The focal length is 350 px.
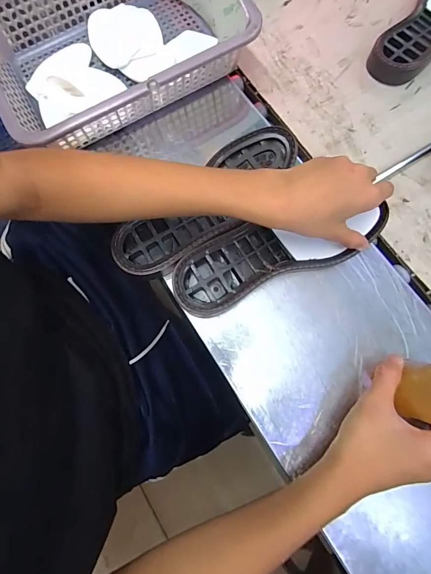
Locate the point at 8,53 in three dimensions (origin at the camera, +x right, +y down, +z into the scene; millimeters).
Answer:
(-291, -329, 436)

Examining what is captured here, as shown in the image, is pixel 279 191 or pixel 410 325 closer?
pixel 279 191

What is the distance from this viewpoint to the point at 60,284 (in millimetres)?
426

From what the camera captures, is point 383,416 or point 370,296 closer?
point 383,416

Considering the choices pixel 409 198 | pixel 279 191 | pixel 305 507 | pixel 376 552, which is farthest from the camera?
pixel 409 198

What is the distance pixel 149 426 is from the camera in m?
0.441

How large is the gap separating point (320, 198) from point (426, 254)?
0.710ft

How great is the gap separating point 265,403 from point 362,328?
0.433ft

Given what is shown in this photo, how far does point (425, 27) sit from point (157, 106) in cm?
39.9

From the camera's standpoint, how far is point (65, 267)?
0.449 m

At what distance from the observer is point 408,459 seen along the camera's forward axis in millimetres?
329

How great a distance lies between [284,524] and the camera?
0.333 meters

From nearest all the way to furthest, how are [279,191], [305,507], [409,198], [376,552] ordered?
[279,191]
[305,507]
[376,552]
[409,198]

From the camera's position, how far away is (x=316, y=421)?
1.294 ft

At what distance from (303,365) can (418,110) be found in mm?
389

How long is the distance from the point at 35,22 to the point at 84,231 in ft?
0.974

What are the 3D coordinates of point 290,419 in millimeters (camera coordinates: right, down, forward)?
(77, 132, 395)

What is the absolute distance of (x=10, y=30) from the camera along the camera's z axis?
1.385ft

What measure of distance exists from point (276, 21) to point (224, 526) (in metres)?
0.645

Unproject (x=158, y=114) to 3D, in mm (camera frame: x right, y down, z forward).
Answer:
(-79, -242, 454)

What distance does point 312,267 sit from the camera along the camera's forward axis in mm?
396

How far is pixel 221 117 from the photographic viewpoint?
1.708 feet
